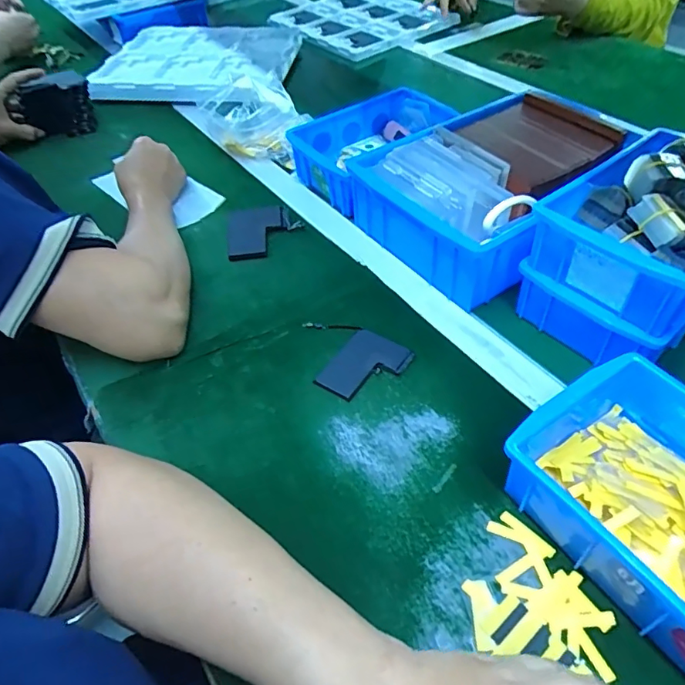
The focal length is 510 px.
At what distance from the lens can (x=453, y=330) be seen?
0.484 m

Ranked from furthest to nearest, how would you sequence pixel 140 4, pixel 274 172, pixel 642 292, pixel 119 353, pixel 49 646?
pixel 140 4 > pixel 274 172 > pixel 119 353 > pixel 642 292 > pixel 49 646

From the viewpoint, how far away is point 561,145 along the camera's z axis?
664 millimetres

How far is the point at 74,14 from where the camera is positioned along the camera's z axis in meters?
1.095

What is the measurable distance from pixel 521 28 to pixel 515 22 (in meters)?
0.018

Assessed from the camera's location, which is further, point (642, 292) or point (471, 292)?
point (471, 292)

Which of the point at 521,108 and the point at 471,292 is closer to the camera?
the point at 471,292

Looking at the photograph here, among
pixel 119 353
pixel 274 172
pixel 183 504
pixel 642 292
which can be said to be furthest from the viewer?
pixel 274 172

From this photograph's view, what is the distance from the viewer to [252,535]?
0.976ft

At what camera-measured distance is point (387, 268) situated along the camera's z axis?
0.555m

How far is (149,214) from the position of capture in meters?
0.568

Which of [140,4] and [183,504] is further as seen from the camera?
[140,4]

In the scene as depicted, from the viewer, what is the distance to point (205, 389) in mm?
452

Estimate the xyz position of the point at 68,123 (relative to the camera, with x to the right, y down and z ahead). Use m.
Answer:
(-0.431, -0.345, 0.804)

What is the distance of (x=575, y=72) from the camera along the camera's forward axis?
2.852ft

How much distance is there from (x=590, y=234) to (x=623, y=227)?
0.046 meters

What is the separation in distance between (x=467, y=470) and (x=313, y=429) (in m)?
0.125

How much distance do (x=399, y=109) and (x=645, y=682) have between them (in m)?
0.657

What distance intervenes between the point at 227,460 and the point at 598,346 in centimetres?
32.3

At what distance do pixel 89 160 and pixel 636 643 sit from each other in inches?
32.72

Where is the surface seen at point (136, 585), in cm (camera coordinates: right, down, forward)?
(-10.8, 12.7, 26.8)

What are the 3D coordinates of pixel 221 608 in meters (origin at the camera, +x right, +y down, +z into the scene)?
(-0.061, 0.134, 0.258)

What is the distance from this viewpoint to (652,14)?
101.7 centimetres
